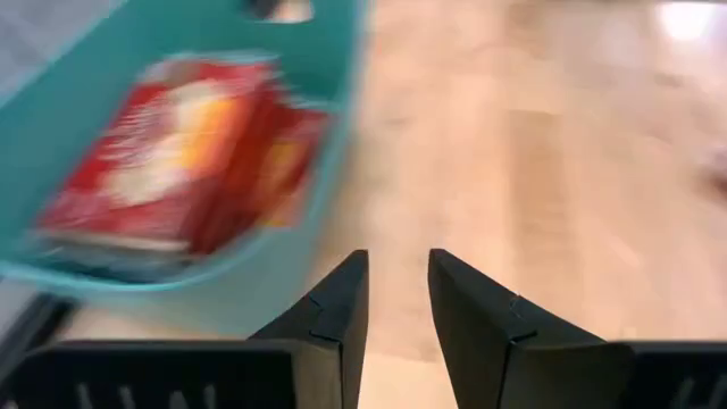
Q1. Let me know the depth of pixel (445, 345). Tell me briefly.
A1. 9.1 cm.

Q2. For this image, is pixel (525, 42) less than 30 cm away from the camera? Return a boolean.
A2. false

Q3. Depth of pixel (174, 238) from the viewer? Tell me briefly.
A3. 21.2 cm.

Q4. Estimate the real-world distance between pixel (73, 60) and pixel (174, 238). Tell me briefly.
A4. Looks like 14.5 cm.

